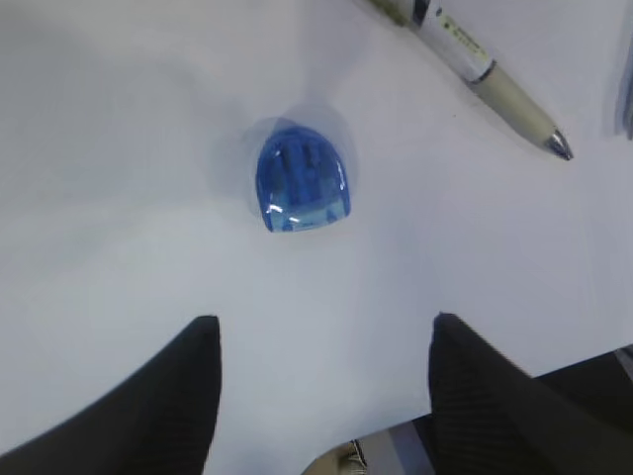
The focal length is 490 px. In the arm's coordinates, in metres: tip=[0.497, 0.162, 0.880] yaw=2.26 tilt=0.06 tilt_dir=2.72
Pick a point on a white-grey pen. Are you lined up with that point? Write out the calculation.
White-grey pen: pixel (425, 17)
Going straight down, the gripper lands at: (313, 233)
Error right in the image ~ 0.041 m
Error up in the image ~ 0.081 m
Image right, in the arm's axes = (cos(yaw), sin(yaw)) = (cos(2.26), sin(2.26)) = (-0.636, 0.772)
Image up, in the arm's axes = (-sin(yaw), cos(yaw)) = (-0.772, -0.636)
Move = error right * image right + error up * image up = 0.041 * (-0.636, 0.772) + 0.081 * (-0.772, -0.636) = (-0.089, -0.020) m
New position = tip + move = (0.497, 0.162) + (-0.089, -0.020) = (0.408, 0.142) m
Length of the move = sqrt((-0.089)**2 + (-0.020)**2) = 0.091 m
Lined up (within 0.02 m)? 0.091 >= 0.02, so no
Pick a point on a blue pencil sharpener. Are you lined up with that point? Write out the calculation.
Blue pencil sharpener: pixel (302, 178)
Going straight down, the gripper lands at: (313, 233)
Error right in the image ~ -0.004 m
Error up in the image ~ 0.024 m
Image right, in the arm's axes = (cos(yaw), sin(yaw)) = (cos(2.26), sin(2.26)) = (-0.636, 0.772)
Image up, in the arm's axes = (-sin(yaw), cos(yaw)) = (-0.772, -0.636)
Move = error right * image right + error up * image up = -0.004 * (-0.636, 0.772) + 0.024 * (-0.772, -0.636) = (-0.016, -0.018) m
New position = tip + move = (0.497, 0.162) + (-0.016, -0.018) = (0.481, 0.144) m
Length of the move = sqrt((-0.016)**2 + (-0.018)**2) = 0.024 m
Lined up (within 0.02 m)? 0.024 >= 0.02, so no
